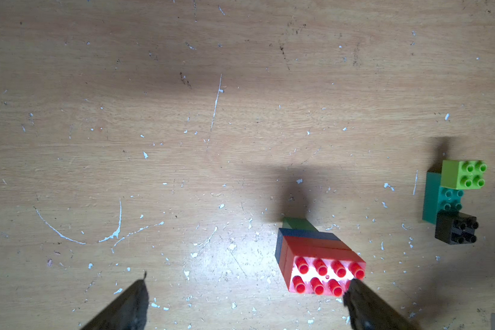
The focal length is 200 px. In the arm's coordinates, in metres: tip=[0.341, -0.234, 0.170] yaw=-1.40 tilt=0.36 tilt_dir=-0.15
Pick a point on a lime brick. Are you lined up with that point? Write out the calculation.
Lime brick: at (463, 174)
Spot straight below the gripper: (227, 201)
Offset right in the image ≈ 0.267 m
Offset up in the image ≈ 0.033 m
Image right, in the arm's axes = (cos(yaw), sin(yaw)) = (cos(-1.40), sin(-1.40)) = (0.170, -0.985)
Image up, in the arm's axes = (-sin(yaw), cos(yaw)) = (0.985, 0.170)
Move = offset right * image right + offset up * image up = 0.267 * (0.170, -0.985) + 0.033 * (0.985, 0.170) = (0.078, -0.257) m
New position = tip + move = (0.341, -0.234) + (0.078, -0.257) = (0.419, -0.491) m
Distance to move = sqrt(0.078^2 + (-0.257)^2) = 0.269 m
Lined up (within 0.02 m)? 0.269 >= 0.02, so no
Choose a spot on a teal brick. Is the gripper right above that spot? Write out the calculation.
Teal brick: at (443, 199)
Spot straight below the gripper: (227, 201)
Offset right in the image ≈ 0.269 m
Offset up in the image ≈ 0.001 m
Image right, in the arm's axes = (cos(yaw), sin(yaw)) = (cos(-1.40), sin(-1.40)) = (0.170, -0.985)
Image up, in the arm's axes = (-sin(yaw), cos(yaw)) = (0.985, 0.170)
Move = offset right * image right + offset up * image up = 0.269 * (0.170, -0.985) + 0.001 * (0.985, 0.170) = (0.047, -0.265) m
New position = tip + move = (0.341, -0.234) + (0.047, -0.265) = (0.388, -0.499) m
Distance to move = sqrt(0.047^2 + (-0.265)^2) = 0.269 m
Lined up (within 0.02 m)? 0.269 >= 0.02, so no
